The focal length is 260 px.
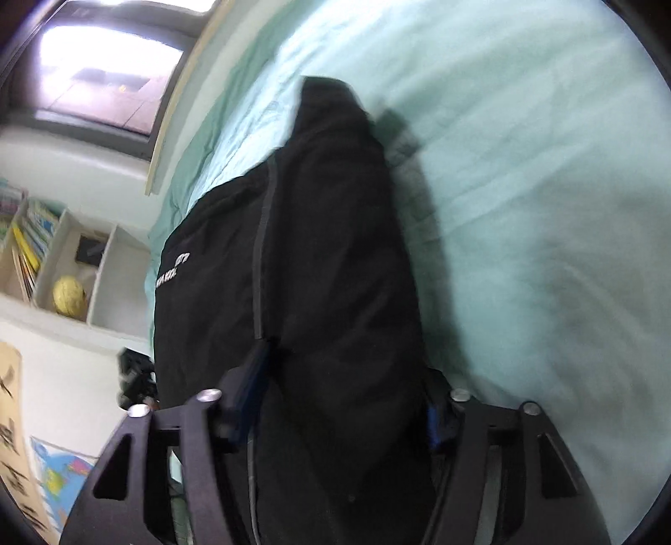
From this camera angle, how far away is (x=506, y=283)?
2.91 inches

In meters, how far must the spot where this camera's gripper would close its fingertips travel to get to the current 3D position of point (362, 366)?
0.035

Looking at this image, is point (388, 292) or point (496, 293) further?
point (388, 292)

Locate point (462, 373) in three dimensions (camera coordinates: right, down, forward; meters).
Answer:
(0.046, 0.034, 0.081)

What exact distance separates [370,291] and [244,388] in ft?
0.201

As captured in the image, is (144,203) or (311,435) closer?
(311,435)

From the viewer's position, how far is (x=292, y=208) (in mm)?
130

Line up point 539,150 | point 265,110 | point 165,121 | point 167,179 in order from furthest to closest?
point 167,179
point 165,121
point 265,110
point 539,150

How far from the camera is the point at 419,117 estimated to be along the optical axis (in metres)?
0.121

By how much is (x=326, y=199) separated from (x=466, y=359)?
0.094m

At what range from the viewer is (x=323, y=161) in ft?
0.417

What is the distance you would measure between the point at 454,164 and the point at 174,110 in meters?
0.878

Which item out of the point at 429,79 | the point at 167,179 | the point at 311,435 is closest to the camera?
the point at 311,435

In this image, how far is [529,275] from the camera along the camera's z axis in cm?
6.8

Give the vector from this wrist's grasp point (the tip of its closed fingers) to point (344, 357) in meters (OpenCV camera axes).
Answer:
(0.002, -0.006, -0.030)

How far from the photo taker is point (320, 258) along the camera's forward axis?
0.376 ft

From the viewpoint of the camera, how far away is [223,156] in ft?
1.734

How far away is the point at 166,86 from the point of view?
56.9 cm

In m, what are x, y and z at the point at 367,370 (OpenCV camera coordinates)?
(0.012, 0.035, 0.094)

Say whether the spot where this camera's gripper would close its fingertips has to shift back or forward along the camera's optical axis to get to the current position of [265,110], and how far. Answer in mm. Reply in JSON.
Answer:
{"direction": "forward", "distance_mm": 259}

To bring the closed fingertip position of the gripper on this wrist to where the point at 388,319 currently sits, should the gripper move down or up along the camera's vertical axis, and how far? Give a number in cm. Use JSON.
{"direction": "up", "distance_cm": 2.1}

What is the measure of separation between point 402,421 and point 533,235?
0.081 meters

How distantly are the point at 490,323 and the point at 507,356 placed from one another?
0.013 m

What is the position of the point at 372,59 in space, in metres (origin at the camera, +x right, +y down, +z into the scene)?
(0.033, -0.196, 0.167)

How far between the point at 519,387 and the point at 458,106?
12.9 centimetres

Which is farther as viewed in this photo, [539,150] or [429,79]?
[429,79]

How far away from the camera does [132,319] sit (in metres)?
1.061
